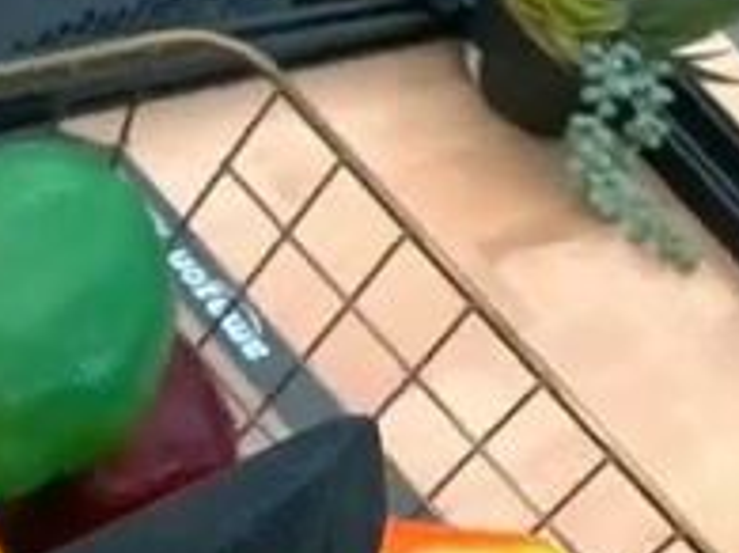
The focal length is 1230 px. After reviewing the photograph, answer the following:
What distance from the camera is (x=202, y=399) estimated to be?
37.1 cm

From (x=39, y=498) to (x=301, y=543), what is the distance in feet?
0.862

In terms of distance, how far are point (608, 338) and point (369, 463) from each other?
457 mm

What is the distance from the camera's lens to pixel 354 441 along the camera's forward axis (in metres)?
0.106

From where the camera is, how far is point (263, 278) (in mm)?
493

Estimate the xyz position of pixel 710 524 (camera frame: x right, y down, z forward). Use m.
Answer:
(0.143, 0.106, 0.507)

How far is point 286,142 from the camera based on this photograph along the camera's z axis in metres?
0.548

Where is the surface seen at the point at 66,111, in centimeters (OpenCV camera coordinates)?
(-10.6, -6.1, 49.8)

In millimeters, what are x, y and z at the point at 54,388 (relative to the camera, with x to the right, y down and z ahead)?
(-65, 24, 297)

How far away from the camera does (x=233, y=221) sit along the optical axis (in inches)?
19.93

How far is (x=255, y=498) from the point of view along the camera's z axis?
0.306ft

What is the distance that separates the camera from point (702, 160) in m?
0.655

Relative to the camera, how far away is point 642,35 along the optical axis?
58.7cm

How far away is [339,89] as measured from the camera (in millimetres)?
584

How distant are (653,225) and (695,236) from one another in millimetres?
36

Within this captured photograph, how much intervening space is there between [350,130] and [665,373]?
0.589ft

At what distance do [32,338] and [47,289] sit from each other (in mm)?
12

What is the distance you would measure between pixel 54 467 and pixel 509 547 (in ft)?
0.370
